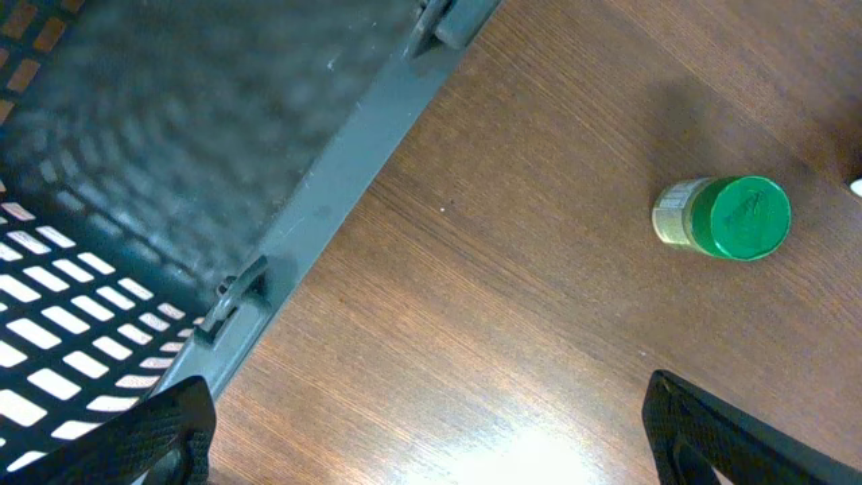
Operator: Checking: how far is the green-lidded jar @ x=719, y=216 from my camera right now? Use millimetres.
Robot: 337
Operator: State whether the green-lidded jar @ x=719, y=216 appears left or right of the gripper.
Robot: right
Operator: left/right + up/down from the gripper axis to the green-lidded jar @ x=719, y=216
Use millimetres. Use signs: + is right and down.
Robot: (224, 57)
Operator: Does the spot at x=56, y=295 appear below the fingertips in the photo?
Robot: no
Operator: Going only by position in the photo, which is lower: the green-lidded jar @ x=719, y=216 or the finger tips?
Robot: the finger tips
